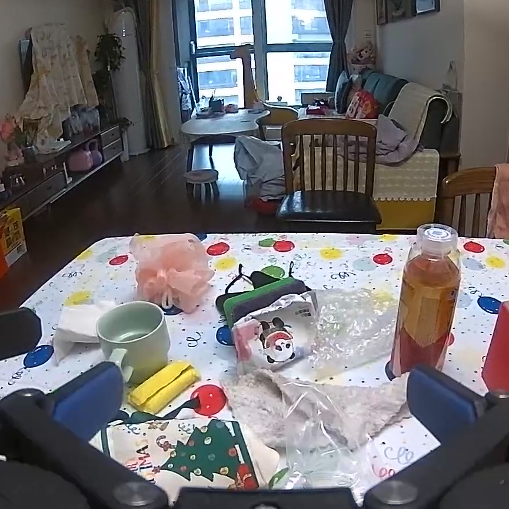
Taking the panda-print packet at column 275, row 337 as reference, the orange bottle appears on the right side in the photo.
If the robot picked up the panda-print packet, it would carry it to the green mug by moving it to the left in the frame.
